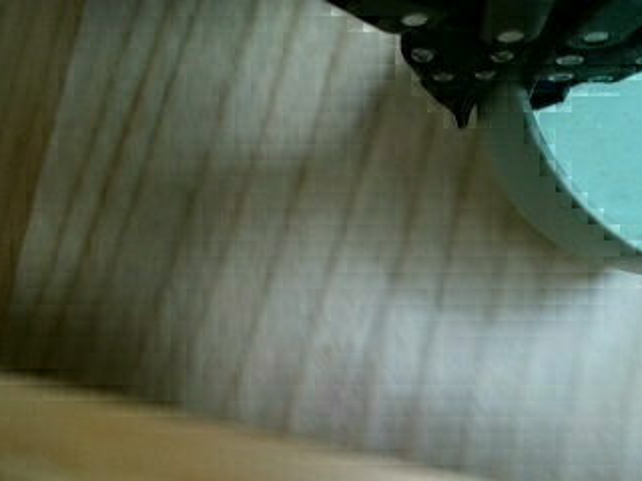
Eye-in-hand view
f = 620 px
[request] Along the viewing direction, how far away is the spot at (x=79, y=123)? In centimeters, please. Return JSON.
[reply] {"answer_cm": 23.6}
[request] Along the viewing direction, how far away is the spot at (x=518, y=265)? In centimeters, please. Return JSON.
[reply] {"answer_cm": 23.0}
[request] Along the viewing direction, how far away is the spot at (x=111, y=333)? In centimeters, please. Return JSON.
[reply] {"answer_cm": 22.8}
